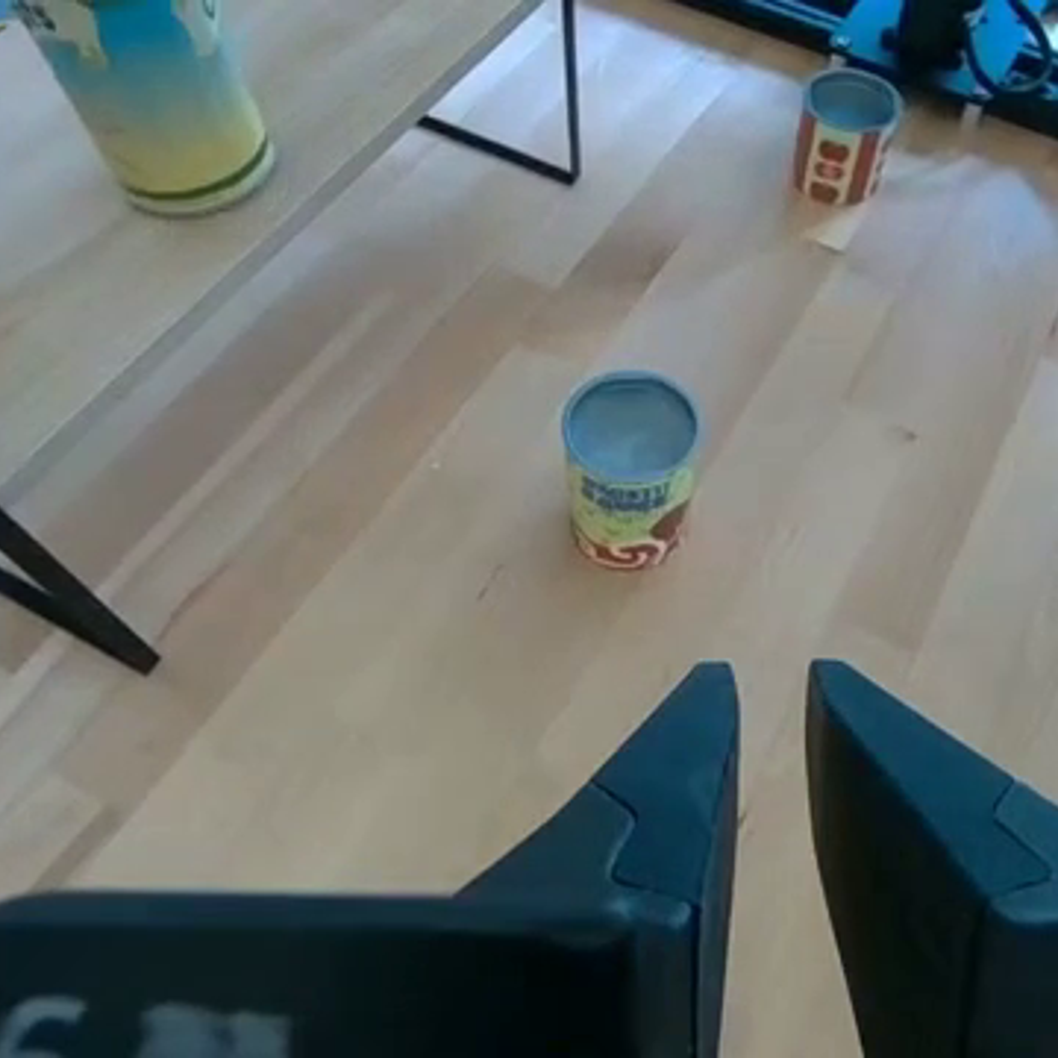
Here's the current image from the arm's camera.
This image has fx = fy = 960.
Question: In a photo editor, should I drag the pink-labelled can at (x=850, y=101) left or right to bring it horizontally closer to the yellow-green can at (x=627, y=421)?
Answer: Left.

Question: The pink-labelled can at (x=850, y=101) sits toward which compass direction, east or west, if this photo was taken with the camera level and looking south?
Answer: West.

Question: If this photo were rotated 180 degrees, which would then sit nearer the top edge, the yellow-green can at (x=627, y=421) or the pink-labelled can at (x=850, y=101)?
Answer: The yellow-green can.

